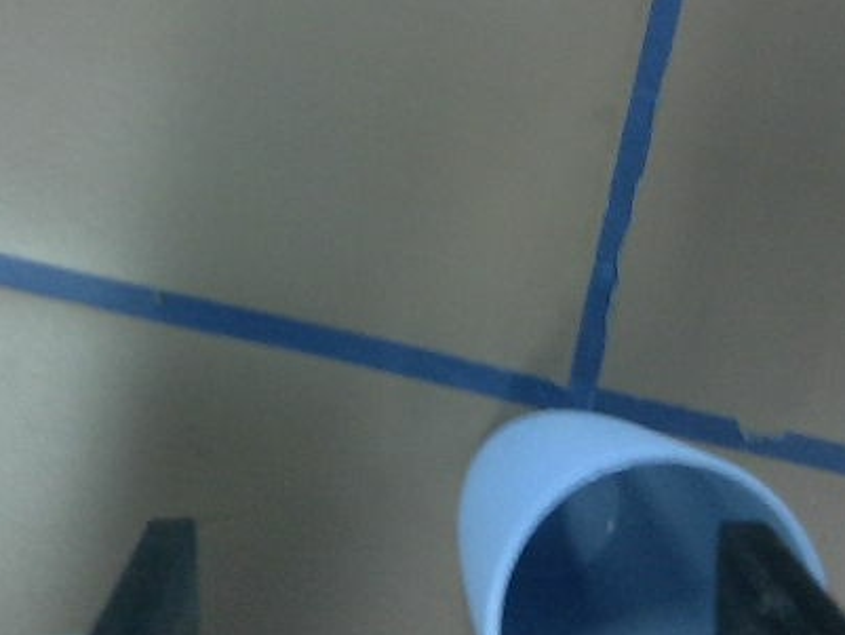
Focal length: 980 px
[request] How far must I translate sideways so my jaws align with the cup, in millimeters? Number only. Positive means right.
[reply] +63
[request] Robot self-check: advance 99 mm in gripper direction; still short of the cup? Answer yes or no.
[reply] yes
